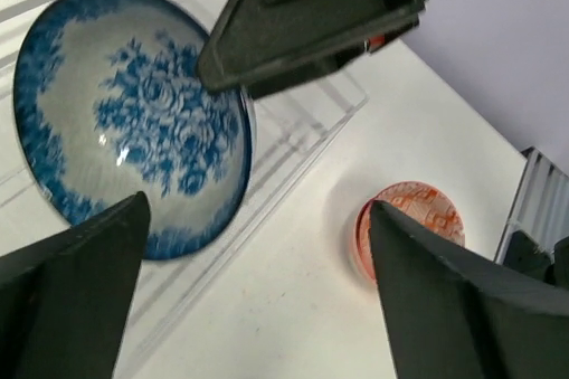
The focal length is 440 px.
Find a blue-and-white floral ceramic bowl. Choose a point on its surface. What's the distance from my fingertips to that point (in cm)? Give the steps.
Where the fingertips would meet: at (258, 208), depth ≈ 14.9 cm
Blue-and-white floral ceramic bowl: at (116, 116), depth ≈ 21.6 cm
Ahead = object depth − fingertip depth = 21.6 − 14.9 = 6.7 cm
Right of the fingertips ≈ -7.2 cm
Down from the fingertips ≈ -3.7 cm
Total distance = √(ahead² + right² + down²) = √(6.7² + (-7.2)² + (-3.7)²) = 10.5 cm
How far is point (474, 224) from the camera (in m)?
0.61
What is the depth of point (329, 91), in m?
0.60
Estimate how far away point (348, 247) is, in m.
0.51
